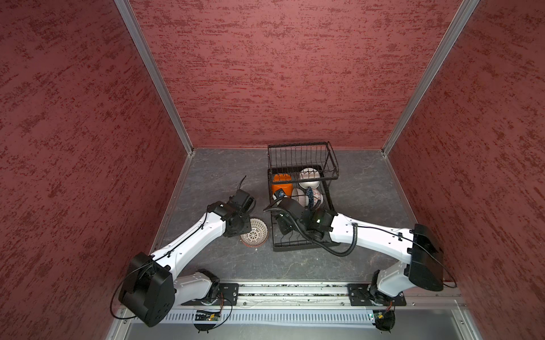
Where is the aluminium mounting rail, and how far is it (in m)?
(251, 295), 0.764 m
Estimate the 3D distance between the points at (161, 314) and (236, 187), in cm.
66.7
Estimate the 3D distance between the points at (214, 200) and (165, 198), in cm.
24.7
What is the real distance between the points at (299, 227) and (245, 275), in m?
0.389
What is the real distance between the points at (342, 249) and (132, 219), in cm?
84.5
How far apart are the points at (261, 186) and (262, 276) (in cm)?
42.8
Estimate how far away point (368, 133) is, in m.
1.189
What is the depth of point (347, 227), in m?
0.513
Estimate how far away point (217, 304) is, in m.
0.724
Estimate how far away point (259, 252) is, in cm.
85.4
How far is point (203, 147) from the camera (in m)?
1.262
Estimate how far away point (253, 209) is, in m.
0.717
